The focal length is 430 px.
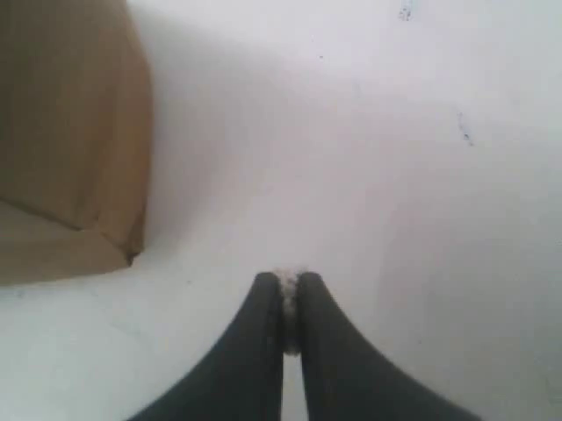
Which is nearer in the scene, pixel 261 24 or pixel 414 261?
pixel 414 261

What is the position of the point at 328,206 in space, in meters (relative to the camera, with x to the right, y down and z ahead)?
(0.023, 0.007, 0.199)

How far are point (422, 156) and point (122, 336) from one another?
0.158m

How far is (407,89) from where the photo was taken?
0.684 feet

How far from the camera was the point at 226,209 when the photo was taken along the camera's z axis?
0.202 meters

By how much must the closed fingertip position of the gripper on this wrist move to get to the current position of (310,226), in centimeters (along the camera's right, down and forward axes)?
(1.2, -1.8, 7.7)

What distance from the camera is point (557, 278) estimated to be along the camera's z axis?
0.185 m

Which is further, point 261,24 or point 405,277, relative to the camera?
point 261,24

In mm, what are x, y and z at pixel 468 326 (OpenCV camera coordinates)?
(79, 57, 183)

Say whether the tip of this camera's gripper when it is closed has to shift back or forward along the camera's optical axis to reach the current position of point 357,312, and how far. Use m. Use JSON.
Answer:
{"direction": "forward", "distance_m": 0.067}

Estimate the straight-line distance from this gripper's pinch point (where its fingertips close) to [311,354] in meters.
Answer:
0.041

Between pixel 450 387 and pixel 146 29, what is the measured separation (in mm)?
220

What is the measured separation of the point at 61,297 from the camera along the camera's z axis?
19.8cm

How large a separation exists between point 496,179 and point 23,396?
229mm

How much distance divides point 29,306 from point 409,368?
0.169 metres

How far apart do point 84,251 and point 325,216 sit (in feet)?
0.329

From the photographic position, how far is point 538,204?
192 mm

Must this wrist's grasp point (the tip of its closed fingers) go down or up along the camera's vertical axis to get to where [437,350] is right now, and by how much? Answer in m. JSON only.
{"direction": "down", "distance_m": 0.032}

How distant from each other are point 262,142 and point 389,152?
0.196 feet

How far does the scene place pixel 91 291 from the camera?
0.198 meters

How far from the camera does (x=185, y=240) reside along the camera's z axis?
0.656 ft

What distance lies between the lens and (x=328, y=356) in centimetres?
7.7

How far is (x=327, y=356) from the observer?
0.077 meters

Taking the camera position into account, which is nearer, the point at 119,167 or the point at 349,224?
the point at 119,167

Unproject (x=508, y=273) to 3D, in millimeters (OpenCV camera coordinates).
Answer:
(98, 35, 187)
